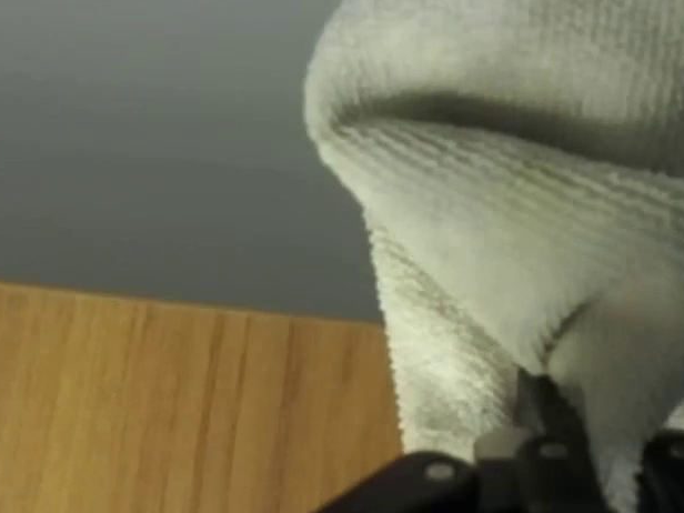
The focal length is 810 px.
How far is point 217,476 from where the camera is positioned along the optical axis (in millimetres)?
196

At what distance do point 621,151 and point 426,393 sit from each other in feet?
0.195

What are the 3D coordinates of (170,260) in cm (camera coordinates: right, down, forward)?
(-12.5, 0.4, 61.3)

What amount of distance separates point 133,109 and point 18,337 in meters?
0.443

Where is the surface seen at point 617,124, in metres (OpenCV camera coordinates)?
(0.049, -0.023, 0.141)

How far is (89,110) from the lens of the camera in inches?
24.63

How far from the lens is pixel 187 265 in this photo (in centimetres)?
61.2

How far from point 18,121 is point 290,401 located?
50.0cm

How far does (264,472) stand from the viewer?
19.6cm

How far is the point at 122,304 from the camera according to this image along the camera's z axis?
0.205 meters

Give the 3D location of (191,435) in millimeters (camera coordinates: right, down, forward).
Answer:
(-36, 44, 199)

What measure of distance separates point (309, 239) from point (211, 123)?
11.1 cm

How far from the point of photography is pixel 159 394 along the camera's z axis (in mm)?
201

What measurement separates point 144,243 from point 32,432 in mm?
422

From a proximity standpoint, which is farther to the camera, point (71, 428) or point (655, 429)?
point (71, 428)

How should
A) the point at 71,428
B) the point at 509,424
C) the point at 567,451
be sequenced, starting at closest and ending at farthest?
the point at 567,451, the point at 509,424, the point at 71,428

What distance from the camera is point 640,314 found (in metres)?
0.137

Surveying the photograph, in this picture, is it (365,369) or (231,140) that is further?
(231,140)

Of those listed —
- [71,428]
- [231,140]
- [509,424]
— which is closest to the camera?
[509,424]

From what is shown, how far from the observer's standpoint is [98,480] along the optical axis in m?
0.198

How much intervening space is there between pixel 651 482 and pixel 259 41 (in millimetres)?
552

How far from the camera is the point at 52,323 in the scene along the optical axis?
20.5cm

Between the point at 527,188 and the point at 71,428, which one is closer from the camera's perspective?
the point at 527,188
